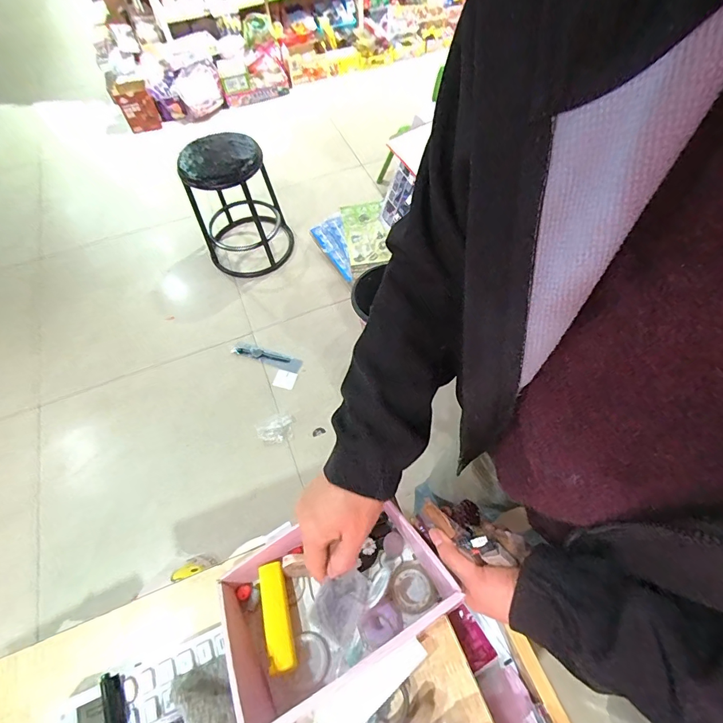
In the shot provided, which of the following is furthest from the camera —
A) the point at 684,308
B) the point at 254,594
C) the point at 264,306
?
the point at 264,306

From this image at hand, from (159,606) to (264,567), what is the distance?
121mm

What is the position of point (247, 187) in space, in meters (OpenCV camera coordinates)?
(-0.505, -0.768, 1.762)

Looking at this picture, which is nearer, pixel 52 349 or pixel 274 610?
pixel 274 610

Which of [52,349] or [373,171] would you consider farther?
[373,171]

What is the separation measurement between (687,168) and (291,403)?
4.360ft

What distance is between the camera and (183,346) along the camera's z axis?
5.089 feet

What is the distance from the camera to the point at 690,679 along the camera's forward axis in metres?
0.23

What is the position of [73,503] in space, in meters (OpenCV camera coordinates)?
(-0.901, 0.445, 1.248)

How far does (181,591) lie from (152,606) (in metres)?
0.03

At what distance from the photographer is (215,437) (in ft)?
4.48

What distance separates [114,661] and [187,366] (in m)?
1.23

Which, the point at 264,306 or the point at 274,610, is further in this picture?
the point at 264,306

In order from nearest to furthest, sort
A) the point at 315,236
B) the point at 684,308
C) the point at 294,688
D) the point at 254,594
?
the point at 684,308 < the point at 294,688 < the point at 254,594 < the point at 315,236

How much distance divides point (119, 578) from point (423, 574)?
1168mm

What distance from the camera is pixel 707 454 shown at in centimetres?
16.8

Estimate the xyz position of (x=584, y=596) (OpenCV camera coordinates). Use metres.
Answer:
(0.160, 0.168, 0.286)

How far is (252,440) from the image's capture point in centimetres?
135.2

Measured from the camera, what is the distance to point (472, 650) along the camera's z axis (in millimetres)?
447

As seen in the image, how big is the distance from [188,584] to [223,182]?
1332 mm

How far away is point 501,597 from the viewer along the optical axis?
1.047 feet

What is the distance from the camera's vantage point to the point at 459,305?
349mm

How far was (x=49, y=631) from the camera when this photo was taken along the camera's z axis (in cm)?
109.9
